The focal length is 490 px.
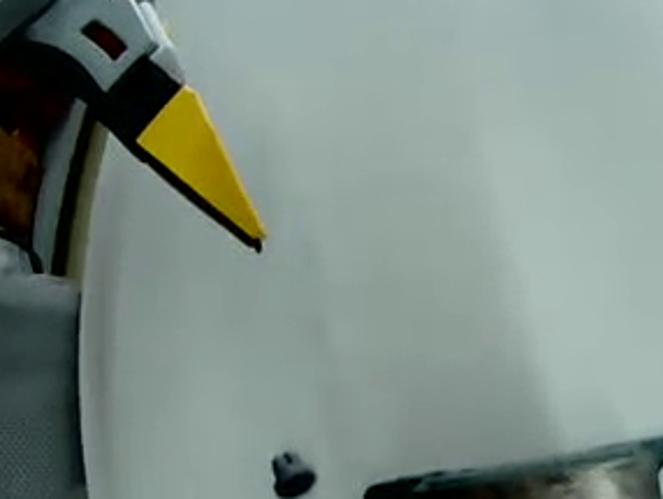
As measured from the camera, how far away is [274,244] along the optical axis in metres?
0.25

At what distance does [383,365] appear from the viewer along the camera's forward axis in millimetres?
202

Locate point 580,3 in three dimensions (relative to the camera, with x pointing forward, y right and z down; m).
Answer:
(0.245, 0.131, -0.156)

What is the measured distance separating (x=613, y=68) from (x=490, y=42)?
0.226 feet

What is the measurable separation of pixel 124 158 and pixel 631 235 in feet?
1.06

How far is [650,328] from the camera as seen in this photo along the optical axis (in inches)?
6.46

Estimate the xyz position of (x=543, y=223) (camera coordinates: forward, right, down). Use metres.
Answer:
(0.199, 0.090, -0.013)

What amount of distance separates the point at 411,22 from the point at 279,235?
15.1cm

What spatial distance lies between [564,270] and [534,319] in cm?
2.5

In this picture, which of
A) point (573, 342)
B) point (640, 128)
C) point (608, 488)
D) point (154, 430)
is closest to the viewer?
point (608, 488)

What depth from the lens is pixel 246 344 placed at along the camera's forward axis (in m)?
0.23

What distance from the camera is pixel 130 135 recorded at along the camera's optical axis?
0.13 m

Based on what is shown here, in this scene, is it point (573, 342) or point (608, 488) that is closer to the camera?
point (608, 488)

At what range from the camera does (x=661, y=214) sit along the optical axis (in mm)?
180

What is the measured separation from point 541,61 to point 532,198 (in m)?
0.09

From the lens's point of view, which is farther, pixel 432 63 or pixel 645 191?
pixel 432 63

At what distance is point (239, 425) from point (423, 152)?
15.5 cm

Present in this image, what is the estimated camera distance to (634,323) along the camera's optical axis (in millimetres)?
167

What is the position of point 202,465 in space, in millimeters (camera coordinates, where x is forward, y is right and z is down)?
(220, -69, 98)

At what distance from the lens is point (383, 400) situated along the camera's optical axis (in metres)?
0.20

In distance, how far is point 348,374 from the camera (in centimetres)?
20.6

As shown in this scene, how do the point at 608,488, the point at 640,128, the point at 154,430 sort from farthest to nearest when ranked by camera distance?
the point at 154,430, the point at 640,128, the point at 608,488

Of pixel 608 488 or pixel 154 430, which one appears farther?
pixel 154 430
